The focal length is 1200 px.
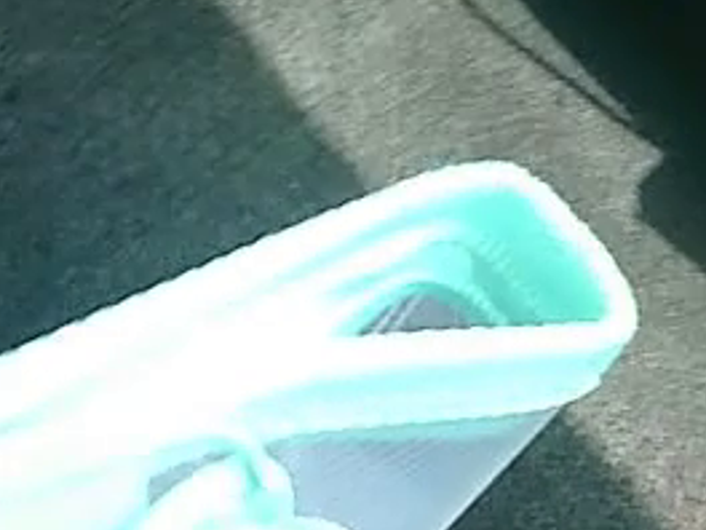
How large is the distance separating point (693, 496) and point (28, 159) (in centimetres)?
19.8

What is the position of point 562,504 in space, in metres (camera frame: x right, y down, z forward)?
(0.055, 0.062, 0.309)

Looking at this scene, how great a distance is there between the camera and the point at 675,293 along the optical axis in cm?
33.4

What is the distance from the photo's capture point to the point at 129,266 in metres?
0.32

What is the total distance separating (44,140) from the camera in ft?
1.09

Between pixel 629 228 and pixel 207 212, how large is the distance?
0.384 feet

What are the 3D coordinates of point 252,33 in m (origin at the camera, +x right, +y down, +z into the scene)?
(-0.028, -0.064, 0.349)

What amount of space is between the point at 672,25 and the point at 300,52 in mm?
110

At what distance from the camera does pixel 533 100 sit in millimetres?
351

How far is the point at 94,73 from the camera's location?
339 mm

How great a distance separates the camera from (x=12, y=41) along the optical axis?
340 mm

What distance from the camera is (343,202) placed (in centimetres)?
33.4

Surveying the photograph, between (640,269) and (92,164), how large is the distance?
152 millimetres

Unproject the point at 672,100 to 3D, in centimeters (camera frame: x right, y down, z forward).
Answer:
(9.2, -4.7, 35.5)

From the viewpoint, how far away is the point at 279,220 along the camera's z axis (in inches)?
13.00

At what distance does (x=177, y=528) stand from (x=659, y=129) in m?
0.28

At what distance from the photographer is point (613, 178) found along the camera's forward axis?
1.129 feet

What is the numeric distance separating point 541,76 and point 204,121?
97 mm
